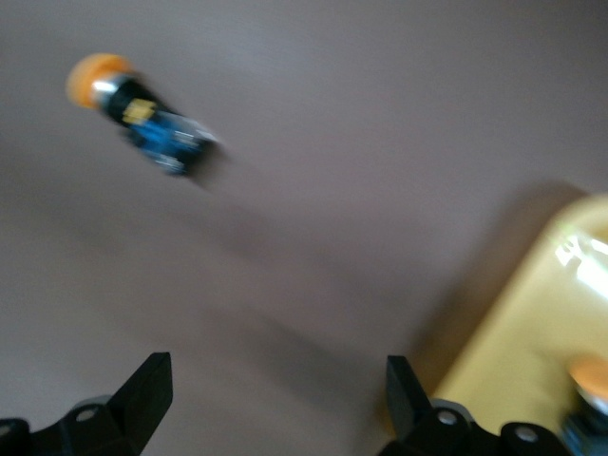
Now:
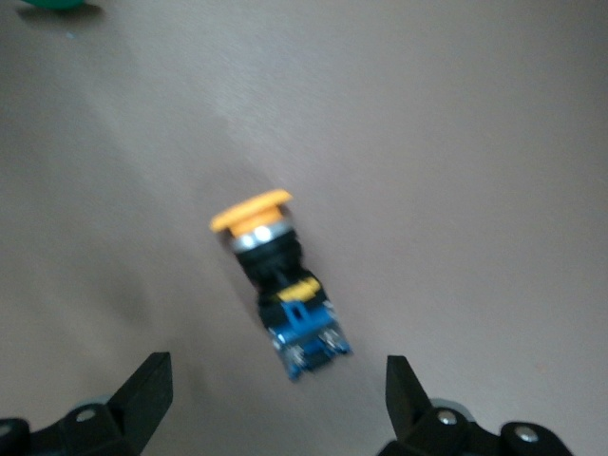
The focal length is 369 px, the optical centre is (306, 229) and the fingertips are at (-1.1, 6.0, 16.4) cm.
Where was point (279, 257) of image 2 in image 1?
[127, 98]
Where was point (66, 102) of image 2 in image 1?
out of view
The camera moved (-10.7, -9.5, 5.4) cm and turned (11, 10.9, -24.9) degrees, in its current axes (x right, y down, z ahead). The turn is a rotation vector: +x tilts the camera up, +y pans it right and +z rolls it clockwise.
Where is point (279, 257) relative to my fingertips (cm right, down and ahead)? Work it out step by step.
In image 1: (127, 98)
Lens distortion: small
With the camera's turn undone = (127, 98) rotated by (-11, -10.9, 24.9) degrees = (112, 84)
Parallax in y = 84 - 257 = -173 px
Pixels from centre = 84 - 229 = -145 px
Depth = (focal length * move down - pixels from centre * move ahead) / parallax = (369 * (-9.5) - (-145) * 5.4) / (-173) = (-3505.5 - (-783)) / (-173) = -2722.5 / (-173) = 15.7 cm
Right of the camera = (x - centre x) * depth / focal length = (279 - 306) * 15.7 / 369 = -1.1 cm
Down from the camera = (y - centre y) * depth / focal length = (257 - 229) * 15.7 / 369 = 1.2 cm
From the fingertips = (right, down, depth) - fingertips = (-1.1, 1.2, 15.7) - (-1.1, 6.0, 16.4) = (0.0, -4.8, -0.7) cm
If I closed now, would that point be between the fingertips? no
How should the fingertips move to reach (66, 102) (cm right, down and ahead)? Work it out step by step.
In image 1: out of view, so can't triangulate
Depth ~ 17.1 cm
Right of the camera = (x - centre x) * depth / focal length = (66 - 306) * 17.1 / 369 = -11.1 cm
Down from the camera = (y - centre y) * depth / focal length = (102 - 229) * 17.1 / 369 = -5.9 cm
From the fingertips = (right, down, depth) - fingertips = (-11.1, -5.9, 17.1) - (-1.1, 6.0, 16.4) = (-10.0, -11.9, 0.7) cm
If I closed now, would that point be between the fingertips? no
